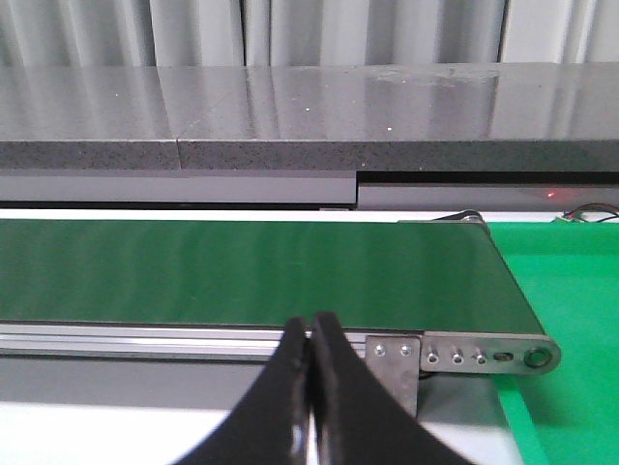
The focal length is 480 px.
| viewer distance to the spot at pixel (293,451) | 6.3cm. |
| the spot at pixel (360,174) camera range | 60.4cm. |
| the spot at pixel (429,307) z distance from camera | 31.3cm. |
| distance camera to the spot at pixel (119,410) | 33.0cm. |
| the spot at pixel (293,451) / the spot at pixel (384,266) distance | 30.1cm. |
